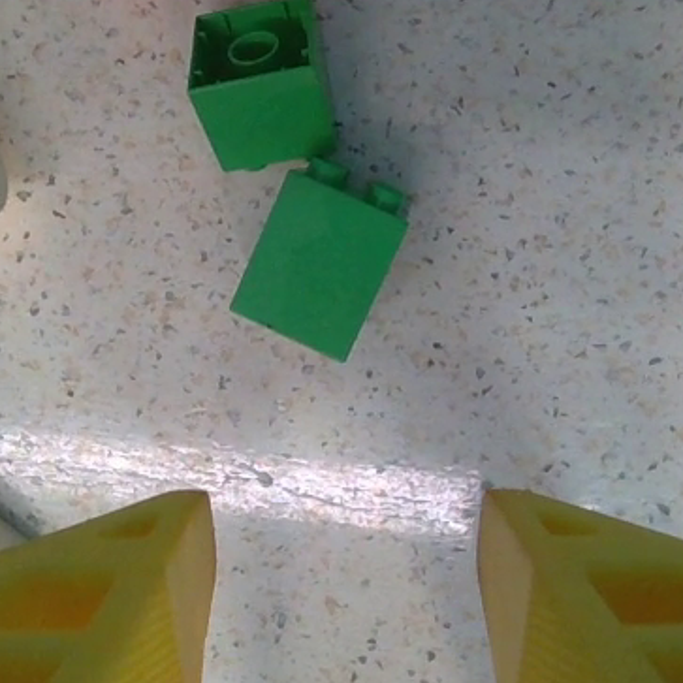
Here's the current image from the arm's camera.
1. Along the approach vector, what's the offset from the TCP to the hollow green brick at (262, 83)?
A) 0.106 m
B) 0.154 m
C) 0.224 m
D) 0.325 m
A) 0.106 m
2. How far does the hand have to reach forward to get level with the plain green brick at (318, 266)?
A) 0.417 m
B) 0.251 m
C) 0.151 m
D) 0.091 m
D) 0.091 m
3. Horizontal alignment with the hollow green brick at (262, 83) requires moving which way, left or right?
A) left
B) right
A) left
